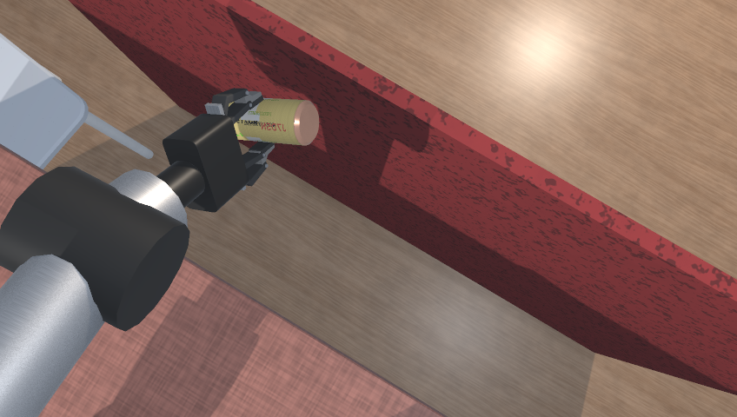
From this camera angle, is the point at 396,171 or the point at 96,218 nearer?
the point at 96,218

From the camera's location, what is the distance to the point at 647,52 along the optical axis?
1857 millimetres

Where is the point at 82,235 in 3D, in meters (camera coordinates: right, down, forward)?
(-0.229, 0.022, 0.464)

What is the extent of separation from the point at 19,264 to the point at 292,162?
1067mm

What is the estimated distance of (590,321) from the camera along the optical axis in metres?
1.215

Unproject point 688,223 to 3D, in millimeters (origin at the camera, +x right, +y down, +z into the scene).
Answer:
(990, 47, 1787)

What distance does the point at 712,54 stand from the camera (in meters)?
1.858

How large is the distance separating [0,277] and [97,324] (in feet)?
1.703

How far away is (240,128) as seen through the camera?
0.695 metres

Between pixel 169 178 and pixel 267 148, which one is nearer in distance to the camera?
pixel 169 178

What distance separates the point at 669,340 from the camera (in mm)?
944

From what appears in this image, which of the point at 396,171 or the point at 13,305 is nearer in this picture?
the point at 13,305

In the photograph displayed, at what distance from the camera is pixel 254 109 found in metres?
0.684

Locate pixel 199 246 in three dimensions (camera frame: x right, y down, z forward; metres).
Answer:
(-0.516, 0.115, 1.765)

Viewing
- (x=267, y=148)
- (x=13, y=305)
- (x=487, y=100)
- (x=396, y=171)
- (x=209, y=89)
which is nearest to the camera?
(x=13, y=305)

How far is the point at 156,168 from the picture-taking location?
1.794 metres

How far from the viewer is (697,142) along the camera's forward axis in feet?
5.972

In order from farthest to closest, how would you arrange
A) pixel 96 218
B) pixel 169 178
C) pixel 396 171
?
pixel 396 171, pixel 169 178, pixel 96 218

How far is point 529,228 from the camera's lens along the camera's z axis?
77.3 centimetres

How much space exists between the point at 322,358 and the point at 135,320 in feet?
1.300

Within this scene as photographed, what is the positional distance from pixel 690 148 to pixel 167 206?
1.768 meters

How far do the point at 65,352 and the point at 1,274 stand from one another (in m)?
0.533

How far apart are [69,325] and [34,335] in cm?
2.5
